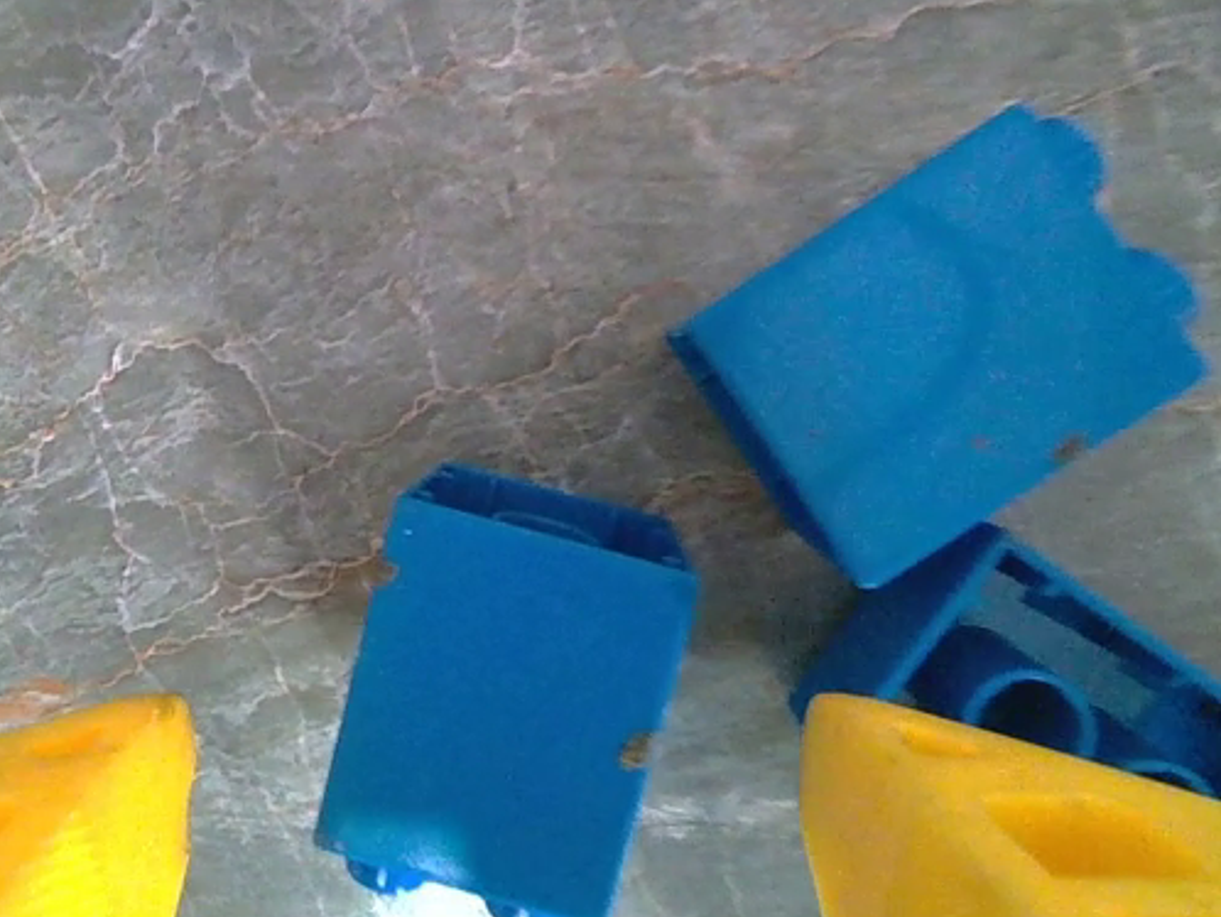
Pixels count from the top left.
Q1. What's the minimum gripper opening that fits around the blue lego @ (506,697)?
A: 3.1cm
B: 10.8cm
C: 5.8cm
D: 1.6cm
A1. A: 3.1cm

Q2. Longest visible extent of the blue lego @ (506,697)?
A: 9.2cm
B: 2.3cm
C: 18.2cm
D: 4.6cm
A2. D: 4.6cm

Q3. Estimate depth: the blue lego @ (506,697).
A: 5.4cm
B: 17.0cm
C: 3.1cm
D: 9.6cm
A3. D: 9.6cm

